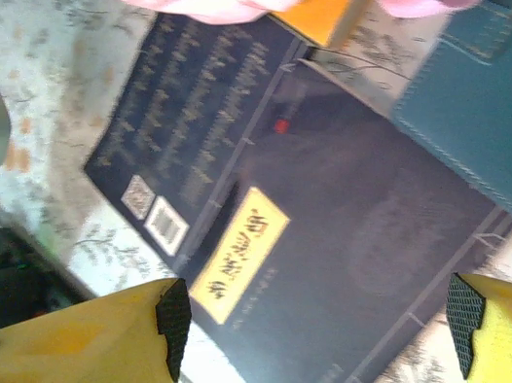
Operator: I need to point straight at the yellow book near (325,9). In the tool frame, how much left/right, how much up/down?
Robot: right by 6 mm, then up by 55 mm
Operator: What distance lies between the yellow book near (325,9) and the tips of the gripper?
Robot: 143 mm
